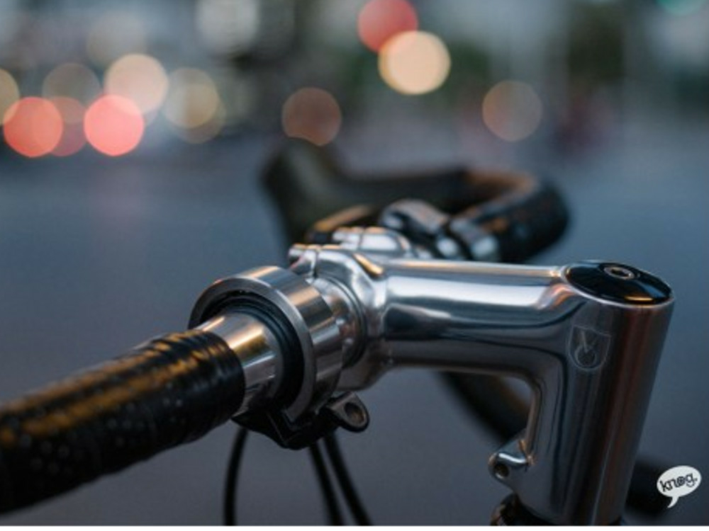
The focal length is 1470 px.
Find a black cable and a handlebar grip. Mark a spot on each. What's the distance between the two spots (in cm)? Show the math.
Black cable: pixel (233, 476), depth ≈ 57.0 cm
Handlebar grip: pixel (517, 218), depth ≈ 61.7 cm
Gap in the image plane ≈ 15.3 cm
Depth gap = 61.7 - 57.0 = 4.7 cm
Straight-line distance = √(gap in the image plane² + depth gap²) = √(15.3² + 4.7²) = 16.0 cm
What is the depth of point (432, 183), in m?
0.719
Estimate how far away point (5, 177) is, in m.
0.713
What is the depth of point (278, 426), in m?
0.471
